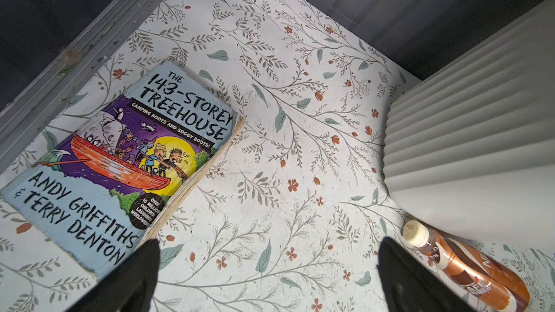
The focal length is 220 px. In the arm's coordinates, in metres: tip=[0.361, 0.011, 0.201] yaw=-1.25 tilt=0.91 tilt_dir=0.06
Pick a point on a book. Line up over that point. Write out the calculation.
Book: pixel (123, 159)
Spot straight below the gripper: (213, 236)
Offset right in the image ~ -0.101 m
Offset up in the image ~ 0.070 m
Image right, in the arm's axes = (cos(yaw), sin(yaw)) = (cos(-1.25), sin(-1.25)) = (0.315, -0.949)
Image up, in the arm's axes = (-sin(yaw), cos(yaw)) = (0.949, 0.315)
Move = offset right * image right + offset up * image up = -0.101 * (0.315, -0.949) + 0.070 * (0.949, 0.315) = (0.035, 0.118) m
Target = tip + move = (0.361, 0.011) + (0.035, 0.118) = (0.396, 0.129) m
Length of the move = sqrt(0.035**2 + 0.118**2) = 0.123 m
Lined up already (within 0.02 m)? 0.123 >= 0.02, so no
